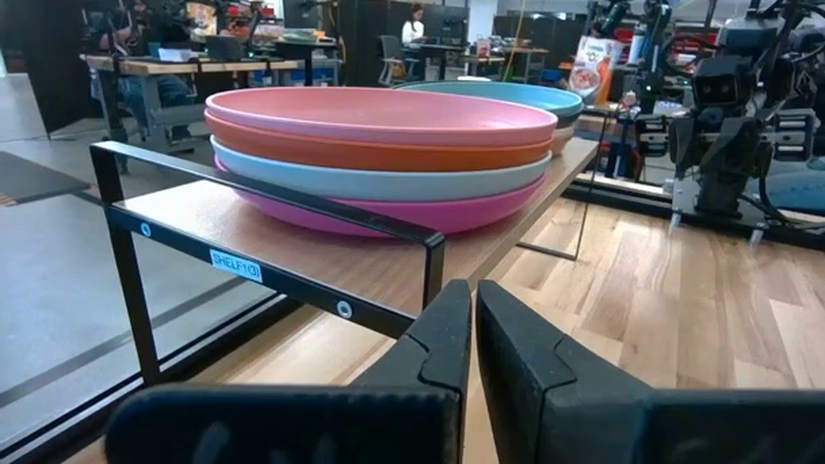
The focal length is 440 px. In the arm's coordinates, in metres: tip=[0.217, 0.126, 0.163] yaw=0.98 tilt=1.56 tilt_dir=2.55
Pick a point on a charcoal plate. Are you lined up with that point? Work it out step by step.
Charcoal plate: at (572, 111)
Where the gripper would land if lowered straight down: below the image
Offset right in the image: about 0.105 m
Offset up in the image: about 0.293 m
Image right, in the arm's axes = (cos(yaw), sin(yaw)) = (cos(0.98), sin(0.98)) = (0.557, 0.830)
Image up, in the arm's axes = (-sin(yaw), cos(yaw)) = (-0.830, 0.557)
Move = offset right * image right + offset up * image up = 0.105 * (0.557, 0.830) + 0.293 * (-0.830, 0.557) = (-0.185, 0.250) m
Goal = tip + move = (0.217, 0.126) + (-0.185, 0.250) = (0.032, 0.376) m
Length of the move = sqrt((-0.185)^2 + 0.250^2) = 0.311 m
Lined up (within 0.02 m)? 0.311 >= 0.02, so no
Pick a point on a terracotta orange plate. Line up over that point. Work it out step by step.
Terracotta orange plate: at (405, 148)
Where the gripper would land if lowered straight down: below the image
Offset right in the image: about -0.024 m
Offset up in the image: about 0.080 m
Image right, in the arm's axes = (cos(yaw), sin(yaw)) = (cos(0.98), sin(0.98)) = (0.557, 0.830)
Image up, in the arm's axes = (-sin(yaw), cos(yaw)) = (-0.830, 0.557)
Move = offset right * image right + offset up * image up = -0.024 * (0.557, 0.830) + 0.080 * (-0.830, 0.557) = (-0.080, 0.025) m
Goal = tip + move = (0.217, 0.126) + (-0.080, 0.025) = (0.137, 0.151) m
Length of the move = sqrt((-0.080)^2 + 0.025^2) = 0.084 m
Lined up to begin with (within 0.02 m)? 0.084 >= 0.02, so no
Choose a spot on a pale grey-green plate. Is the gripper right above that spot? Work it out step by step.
Pale grey-green plate: at (339, 177)
Where the gripper would land if lowered straight down: below the image
Offset right in the image: about -0.051 m
Offset up in the image: about 0.081 m
Image right, in the arm's axes = (cos(yaw), sin(yaw)) = (cos(0.98), sin(0.98)) = (0.557, 0.830)
Image up, in the arm's axes = (-sin(yaw), cos(yaw)) = (-0.830, 0.557)
Move = offset right * image right + offset up * image up = -0.051 * (0.557, 0.830) + 0.081 * (-0.830, 0.557) = (-0.096, 0.003) m
Goal = tip + move = (0.217, 0.126) + (-0.096, 0.003) = (0.121, 0.129) m
Length of the move = sqrt((-0.096)^2 + 0.003^2) = 0.096 m
Lined up (within 0.02 m)? 0.096 >= 0.02, so no
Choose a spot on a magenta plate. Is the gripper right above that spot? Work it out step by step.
Magenta plate: at (405, 209)
Where the gripper would land if lowered straight down: below the image
Offset right in the image: about -0.024 m
Offset up in the image: about 0.085 m
Image right, in the arm's axes = (cos(yaw), sin(yaw)) = (cos(0.98), sin(0.98)) = (0.557, 0.830)
Image up, in the arm's axes = (-sin(yaw), cos(yaw)) = (-0.830, 0.557)
Move = offset right * image right + offset up * image up = -0.024 * (0.557, 0.830) + 0.085 * (-0.830, 0.557) = (-0.084, 0.027) m
Goal = tip + move = (0.217, 0.126) + (-0.084, 0.027) = (0.133, 0.153) m
Length of the move = sqrt((-0.084)^2 + 0.027^2) = 0.088 m
Lined up (within 0.02 m)? 0.088 >= 0.02, so no
